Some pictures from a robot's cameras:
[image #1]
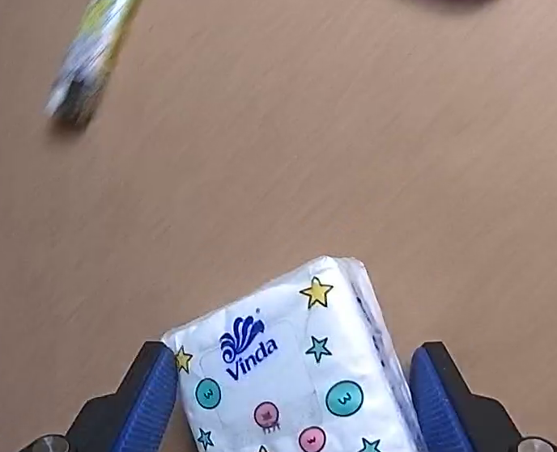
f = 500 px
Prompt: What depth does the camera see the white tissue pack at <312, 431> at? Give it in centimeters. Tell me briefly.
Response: About 10 centimetres from the camera.

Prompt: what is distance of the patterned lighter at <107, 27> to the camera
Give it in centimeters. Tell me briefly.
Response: Looks like 18 centimetres.

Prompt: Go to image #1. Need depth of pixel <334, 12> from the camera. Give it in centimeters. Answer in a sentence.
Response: I'd estimate 15 centimetres.

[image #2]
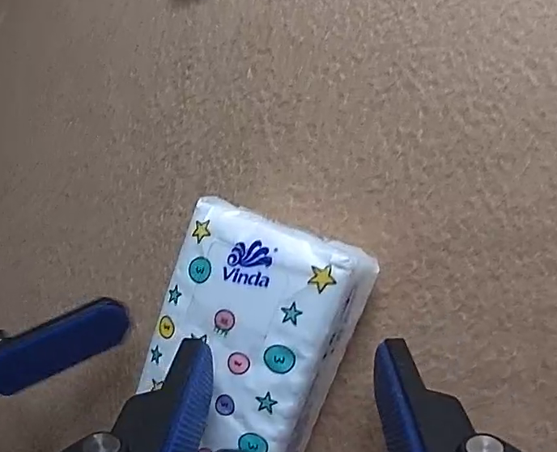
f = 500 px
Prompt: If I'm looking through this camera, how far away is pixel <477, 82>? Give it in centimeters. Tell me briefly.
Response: Roughly 13 centimetres.

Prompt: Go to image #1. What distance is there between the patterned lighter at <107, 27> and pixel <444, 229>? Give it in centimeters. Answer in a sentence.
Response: They're about 15 centimetres apart.

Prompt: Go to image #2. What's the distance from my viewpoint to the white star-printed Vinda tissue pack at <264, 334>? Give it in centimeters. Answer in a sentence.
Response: It's roughly 12 centimetres from the lens.

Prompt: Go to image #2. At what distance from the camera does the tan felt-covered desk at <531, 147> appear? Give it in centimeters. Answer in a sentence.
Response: The depth is 12 centimetres.

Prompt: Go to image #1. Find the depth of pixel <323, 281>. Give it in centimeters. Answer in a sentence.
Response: The depth is 11 centimetres.

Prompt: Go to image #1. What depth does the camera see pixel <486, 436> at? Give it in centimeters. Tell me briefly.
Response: 8 centimetres or so.

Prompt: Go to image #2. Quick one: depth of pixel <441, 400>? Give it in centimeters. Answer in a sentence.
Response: It's 9 centimetres away.

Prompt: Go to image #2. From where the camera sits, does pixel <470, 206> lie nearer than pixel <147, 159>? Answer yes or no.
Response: yes

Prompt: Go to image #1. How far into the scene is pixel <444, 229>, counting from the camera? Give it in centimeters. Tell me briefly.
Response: 13 centimetres.

